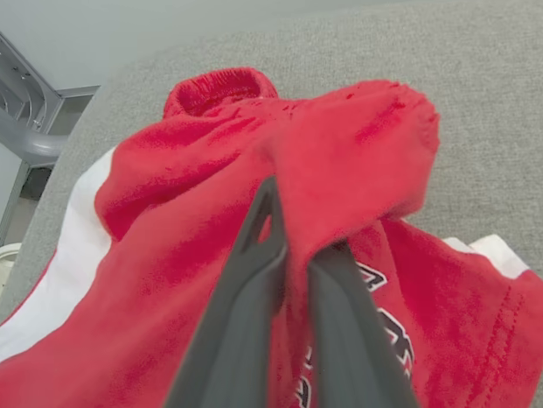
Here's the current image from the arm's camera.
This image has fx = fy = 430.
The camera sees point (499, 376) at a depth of 0.146 metres.
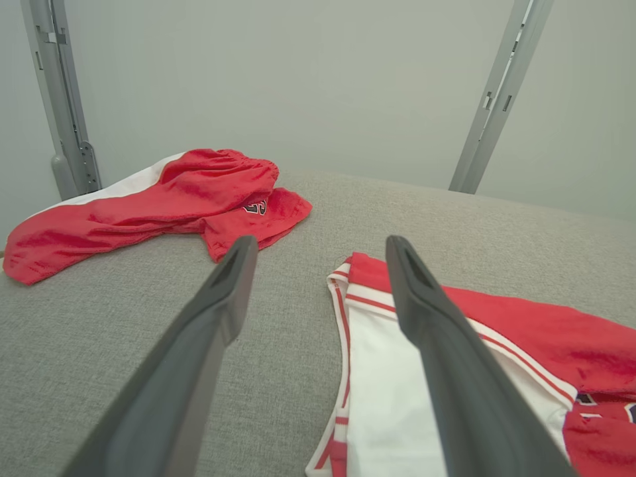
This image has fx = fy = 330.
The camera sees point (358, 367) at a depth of 0.216 metres.
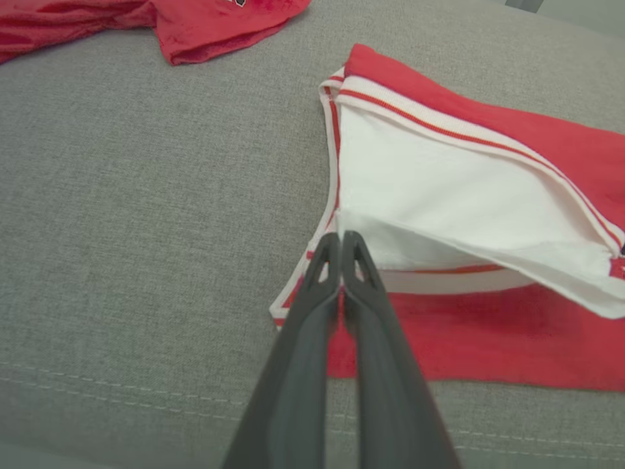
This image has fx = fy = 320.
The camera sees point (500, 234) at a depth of 0.140 metres.
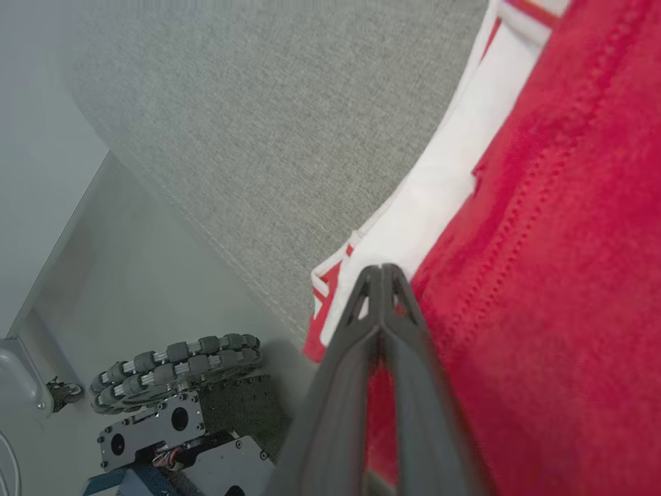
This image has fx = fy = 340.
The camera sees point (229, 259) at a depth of 0.172 metres.
